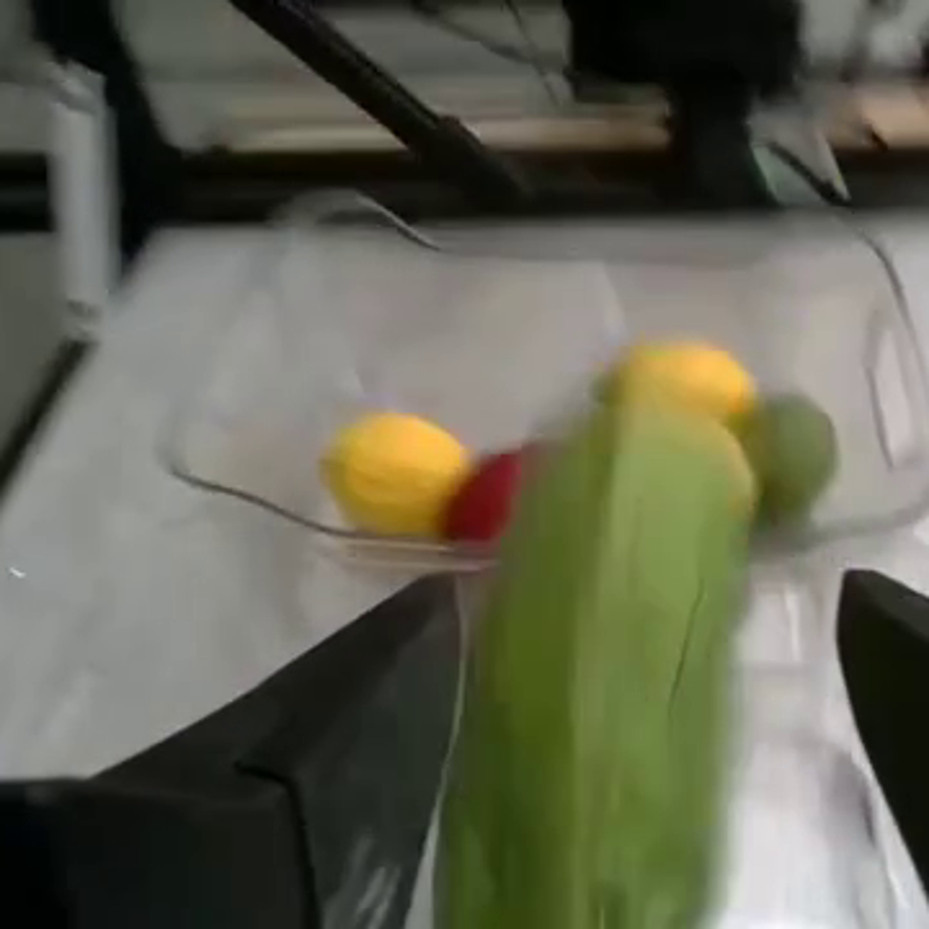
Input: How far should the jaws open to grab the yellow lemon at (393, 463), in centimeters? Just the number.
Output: 5.2
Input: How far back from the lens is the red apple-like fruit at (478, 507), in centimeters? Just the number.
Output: 32.4
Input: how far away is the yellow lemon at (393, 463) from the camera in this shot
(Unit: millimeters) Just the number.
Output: 334
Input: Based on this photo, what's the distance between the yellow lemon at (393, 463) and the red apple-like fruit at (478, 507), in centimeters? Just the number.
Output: 4.0
